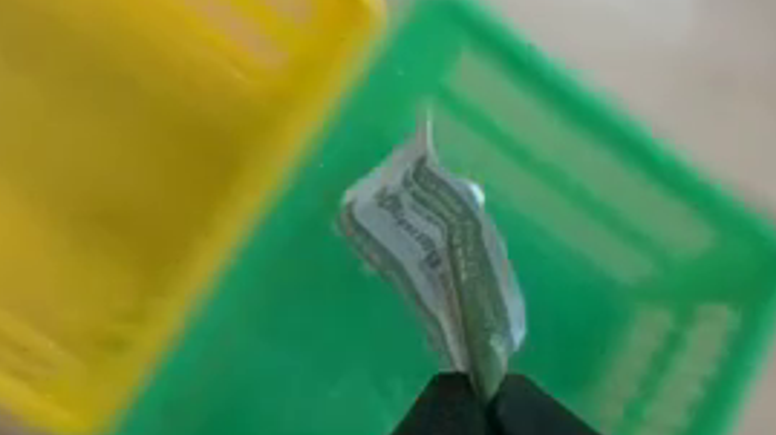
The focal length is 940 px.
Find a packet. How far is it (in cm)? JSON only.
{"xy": [439, 260], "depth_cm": 11.5}
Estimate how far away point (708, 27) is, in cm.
29.5
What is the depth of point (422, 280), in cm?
11.5
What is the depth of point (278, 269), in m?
0.244
